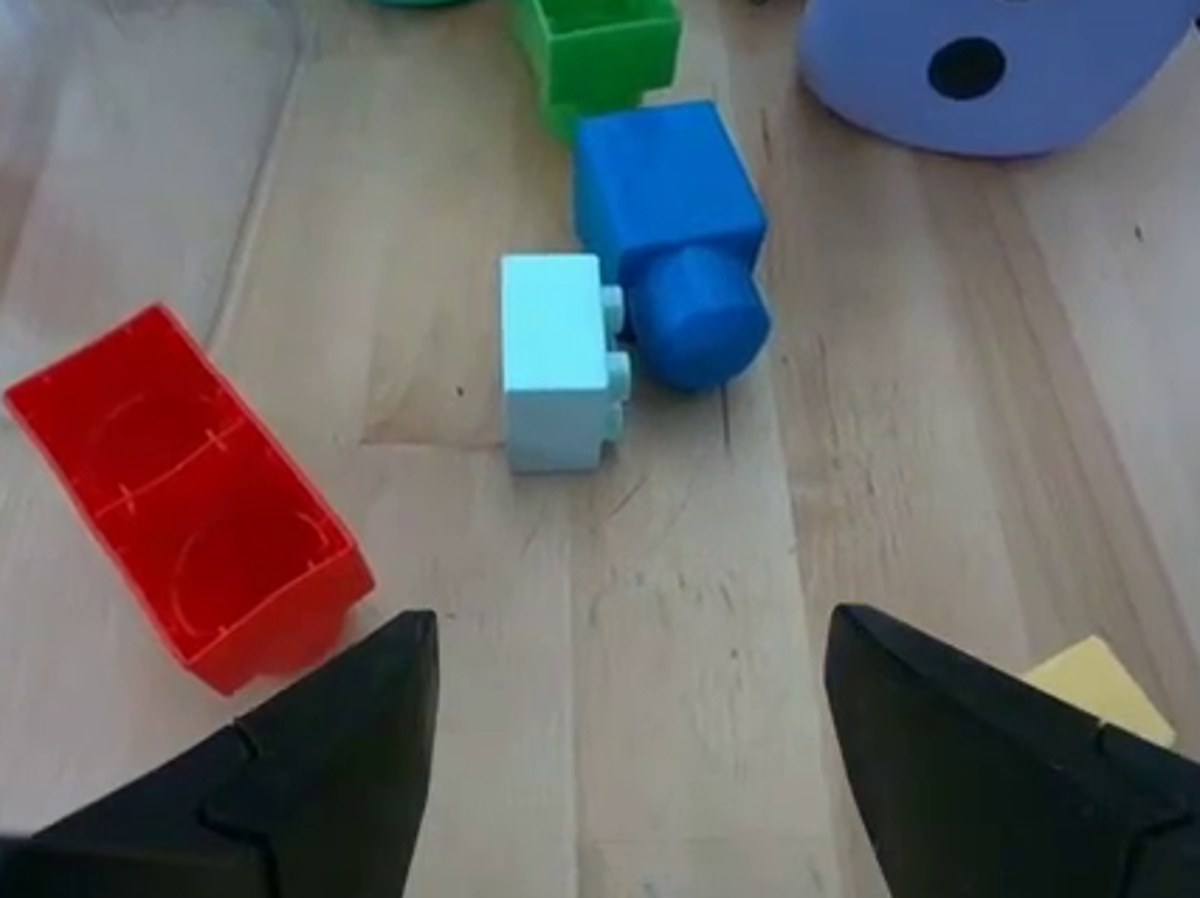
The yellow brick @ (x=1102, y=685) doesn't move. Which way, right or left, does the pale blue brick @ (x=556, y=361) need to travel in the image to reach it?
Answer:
Right
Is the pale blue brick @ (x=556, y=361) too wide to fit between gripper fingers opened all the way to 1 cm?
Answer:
Yes
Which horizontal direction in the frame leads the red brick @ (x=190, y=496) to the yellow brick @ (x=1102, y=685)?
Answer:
Right
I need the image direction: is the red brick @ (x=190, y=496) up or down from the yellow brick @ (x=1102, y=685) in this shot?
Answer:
Up
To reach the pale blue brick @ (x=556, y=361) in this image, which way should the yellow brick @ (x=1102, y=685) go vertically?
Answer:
Up
